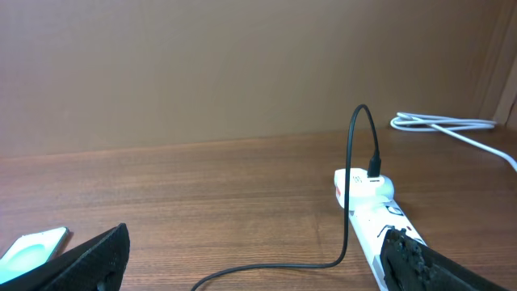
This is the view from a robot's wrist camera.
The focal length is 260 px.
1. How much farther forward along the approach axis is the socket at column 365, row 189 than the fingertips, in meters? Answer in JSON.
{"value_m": 0.21}
